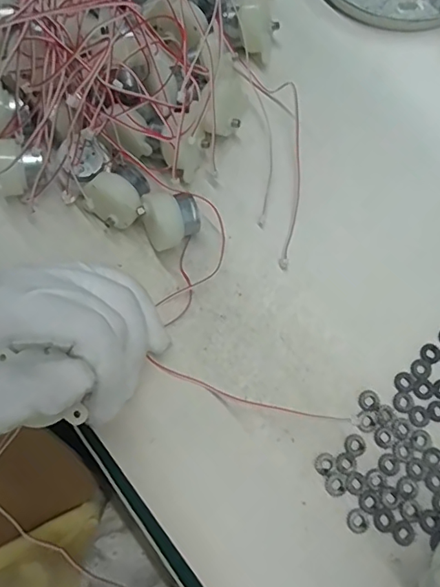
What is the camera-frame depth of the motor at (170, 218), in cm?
28.0
